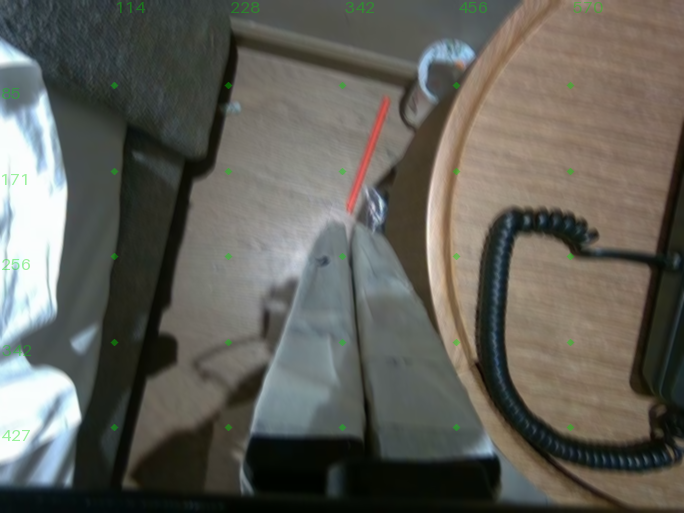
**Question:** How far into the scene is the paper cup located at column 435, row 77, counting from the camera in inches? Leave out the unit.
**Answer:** 28.9

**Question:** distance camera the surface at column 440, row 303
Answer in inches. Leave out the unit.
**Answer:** 11.4

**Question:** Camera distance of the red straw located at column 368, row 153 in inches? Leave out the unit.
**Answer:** 36.1

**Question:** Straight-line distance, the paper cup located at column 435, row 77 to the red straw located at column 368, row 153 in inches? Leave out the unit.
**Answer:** 8.6

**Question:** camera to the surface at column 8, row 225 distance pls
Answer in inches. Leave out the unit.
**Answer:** 12.3

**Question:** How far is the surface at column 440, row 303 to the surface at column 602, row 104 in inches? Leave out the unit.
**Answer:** 6.5

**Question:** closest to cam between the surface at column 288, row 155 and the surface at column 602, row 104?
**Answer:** surface at column 602, row 104

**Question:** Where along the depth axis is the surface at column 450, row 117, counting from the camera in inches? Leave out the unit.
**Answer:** 11.5

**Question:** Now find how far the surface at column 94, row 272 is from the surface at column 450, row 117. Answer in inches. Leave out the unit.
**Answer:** 16.1

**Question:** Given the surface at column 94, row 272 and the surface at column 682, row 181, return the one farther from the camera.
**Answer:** surface at column 94, row 272

